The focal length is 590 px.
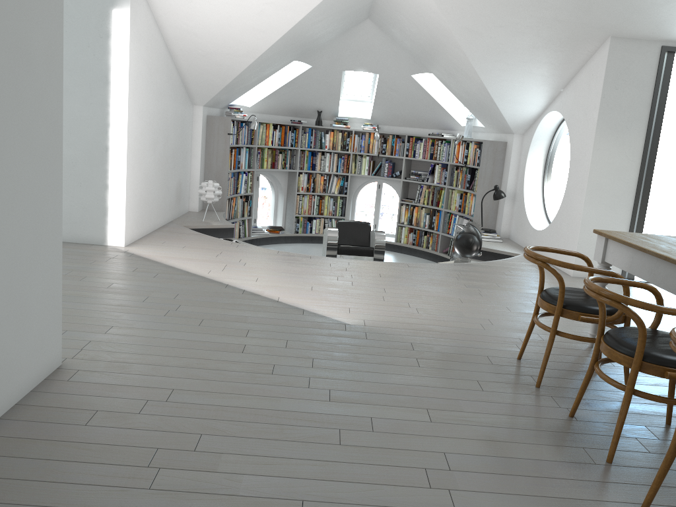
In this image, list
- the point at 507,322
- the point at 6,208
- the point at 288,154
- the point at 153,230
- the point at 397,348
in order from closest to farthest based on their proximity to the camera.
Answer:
the point at 6,208 < the point at 397,348 < the point at 507,322 < the point at 153,230 < the point at 288,154

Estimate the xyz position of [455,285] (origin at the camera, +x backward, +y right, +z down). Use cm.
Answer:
(-537, 108, 45)

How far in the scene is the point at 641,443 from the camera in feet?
8.86

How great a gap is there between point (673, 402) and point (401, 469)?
1.17 metres

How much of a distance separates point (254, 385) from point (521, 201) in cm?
598

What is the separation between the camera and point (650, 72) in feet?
19.2

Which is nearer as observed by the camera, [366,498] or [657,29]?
[366,498]

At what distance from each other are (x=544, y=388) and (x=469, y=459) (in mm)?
997

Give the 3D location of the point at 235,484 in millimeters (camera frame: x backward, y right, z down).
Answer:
(-2125, -373, 902)

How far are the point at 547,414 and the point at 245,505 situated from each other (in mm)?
1627

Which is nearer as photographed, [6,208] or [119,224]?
[6,208]

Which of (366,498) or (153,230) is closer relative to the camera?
(366,498)

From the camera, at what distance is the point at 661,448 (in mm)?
2667

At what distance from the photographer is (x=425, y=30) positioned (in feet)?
21.6

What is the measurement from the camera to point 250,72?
7.43m

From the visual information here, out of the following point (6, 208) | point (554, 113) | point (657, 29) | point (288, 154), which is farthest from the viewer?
point (288, 154)

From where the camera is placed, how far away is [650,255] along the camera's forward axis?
3.29m

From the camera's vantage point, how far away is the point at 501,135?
869cm

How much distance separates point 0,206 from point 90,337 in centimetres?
128

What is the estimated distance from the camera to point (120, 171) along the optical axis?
18.4 ft

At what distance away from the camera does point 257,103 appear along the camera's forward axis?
934cm

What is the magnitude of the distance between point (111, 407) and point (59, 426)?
0.79ft

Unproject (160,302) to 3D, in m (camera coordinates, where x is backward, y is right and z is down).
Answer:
(-4.12, -1.25, 0.47)
